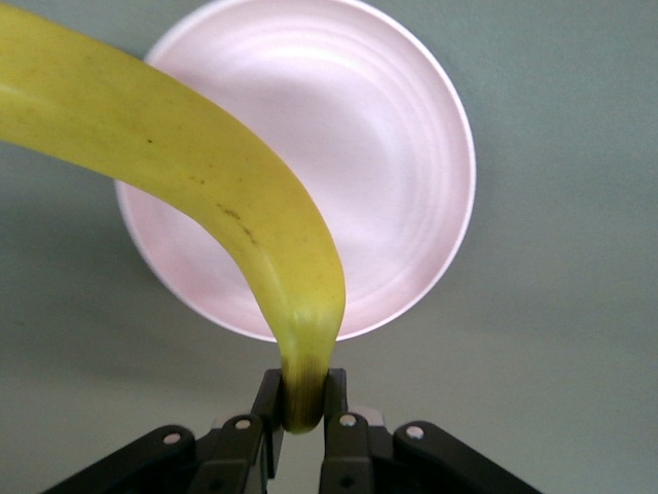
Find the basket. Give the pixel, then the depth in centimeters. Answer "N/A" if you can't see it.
N/A
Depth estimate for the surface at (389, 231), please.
Maybe 24.1 cm.
